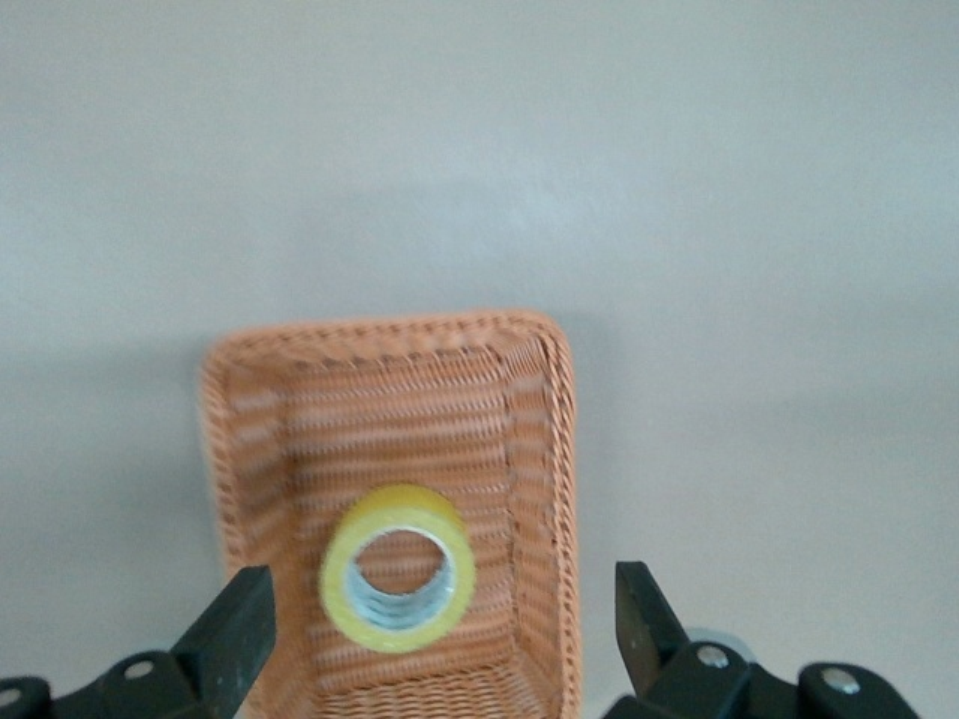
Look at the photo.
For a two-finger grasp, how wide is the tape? approx. 11.1 cm
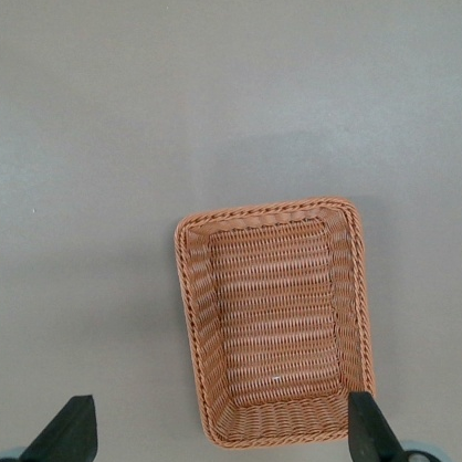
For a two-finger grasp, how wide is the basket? approx. 24.2 cm
